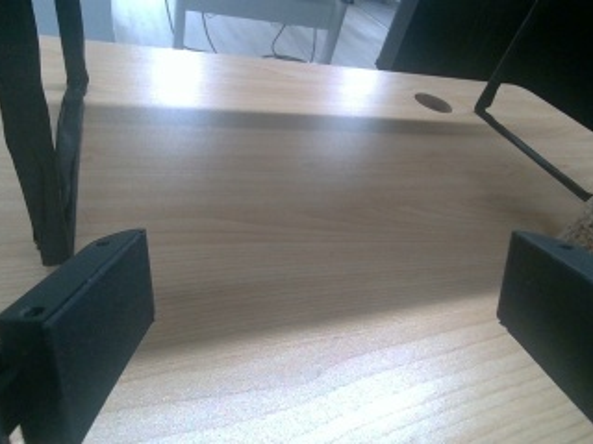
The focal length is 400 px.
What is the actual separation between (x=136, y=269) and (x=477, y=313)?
0.209 meters

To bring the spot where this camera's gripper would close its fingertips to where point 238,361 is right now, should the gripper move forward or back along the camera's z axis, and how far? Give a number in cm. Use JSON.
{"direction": "forward", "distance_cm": 6.6}

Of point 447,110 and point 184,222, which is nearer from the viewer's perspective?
point 184,222

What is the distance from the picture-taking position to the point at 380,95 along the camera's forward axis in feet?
1.573

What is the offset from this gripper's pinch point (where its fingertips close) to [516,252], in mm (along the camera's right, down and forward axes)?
(43, 0, -20)

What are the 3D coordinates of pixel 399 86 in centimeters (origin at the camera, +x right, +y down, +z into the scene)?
(13.2, -17.5, 51.7)

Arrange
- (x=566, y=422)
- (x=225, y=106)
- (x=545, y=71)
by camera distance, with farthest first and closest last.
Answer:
1. (x=545, y=71)
2. (x=225, y=106)
3. (x=566, y=422)

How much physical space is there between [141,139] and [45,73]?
0.129 m

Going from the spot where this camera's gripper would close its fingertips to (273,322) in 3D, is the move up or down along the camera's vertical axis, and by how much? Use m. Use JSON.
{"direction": "down", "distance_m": 0.043}

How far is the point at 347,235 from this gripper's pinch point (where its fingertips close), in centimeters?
15.4

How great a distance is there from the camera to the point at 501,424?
0.607 ft

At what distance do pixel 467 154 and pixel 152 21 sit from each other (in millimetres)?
2426

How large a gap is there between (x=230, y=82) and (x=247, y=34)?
7.544 feet

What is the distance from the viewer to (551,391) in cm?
20.5

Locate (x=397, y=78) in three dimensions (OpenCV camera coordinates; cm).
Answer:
(13.5, -19.3, 54.1)

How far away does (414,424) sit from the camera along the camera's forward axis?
0.577 feet

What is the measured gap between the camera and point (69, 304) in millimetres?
66

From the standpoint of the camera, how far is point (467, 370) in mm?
204

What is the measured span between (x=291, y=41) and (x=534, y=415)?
263.5 cm

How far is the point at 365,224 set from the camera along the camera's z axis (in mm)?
280

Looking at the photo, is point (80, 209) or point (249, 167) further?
point (249, 167)

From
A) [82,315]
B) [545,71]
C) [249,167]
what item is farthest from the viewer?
[545,71]

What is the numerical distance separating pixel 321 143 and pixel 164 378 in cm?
24.4

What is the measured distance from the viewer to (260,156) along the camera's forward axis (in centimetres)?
31.6

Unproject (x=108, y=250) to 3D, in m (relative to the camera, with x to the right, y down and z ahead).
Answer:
(-0.040, 0.006, 0.084)

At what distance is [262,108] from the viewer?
38.2 centimetres

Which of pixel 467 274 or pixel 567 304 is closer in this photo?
pixel 567 304
